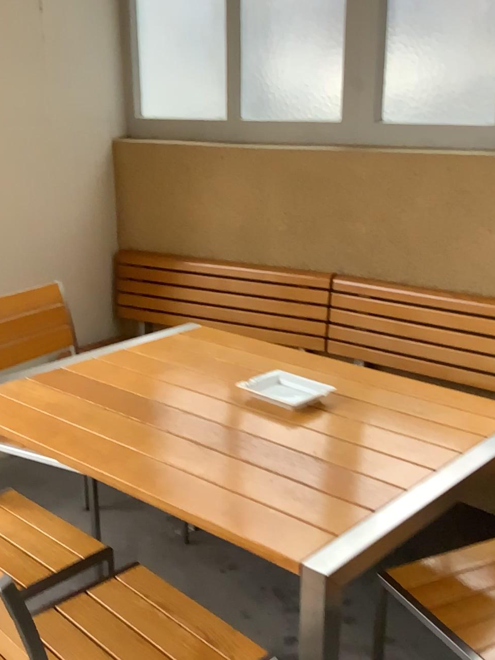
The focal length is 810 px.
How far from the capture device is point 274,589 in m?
2.43

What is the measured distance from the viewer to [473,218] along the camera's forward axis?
2.78 meters

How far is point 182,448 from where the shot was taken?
170cm

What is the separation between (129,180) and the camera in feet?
11.7

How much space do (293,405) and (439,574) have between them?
1.64 ft

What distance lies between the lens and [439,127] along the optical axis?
9.58 feet

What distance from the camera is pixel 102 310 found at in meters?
3.71

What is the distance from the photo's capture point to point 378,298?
9.84 ft

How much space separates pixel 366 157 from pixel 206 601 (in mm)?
1653

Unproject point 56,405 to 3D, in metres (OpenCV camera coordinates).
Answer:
(-0.45, 0.18, 1.91)

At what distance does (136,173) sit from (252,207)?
0.57 meters

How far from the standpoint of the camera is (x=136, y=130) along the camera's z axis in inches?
140

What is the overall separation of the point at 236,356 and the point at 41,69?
5.30 feet

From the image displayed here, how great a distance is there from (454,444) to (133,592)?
76 centimetres

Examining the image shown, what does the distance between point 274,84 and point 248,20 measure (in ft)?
0.89

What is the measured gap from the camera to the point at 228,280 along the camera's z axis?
132 inches

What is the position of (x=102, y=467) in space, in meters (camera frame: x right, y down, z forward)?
(-0.29, 0.28, 1.63)

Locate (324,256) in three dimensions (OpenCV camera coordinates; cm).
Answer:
(30, -28, 318)
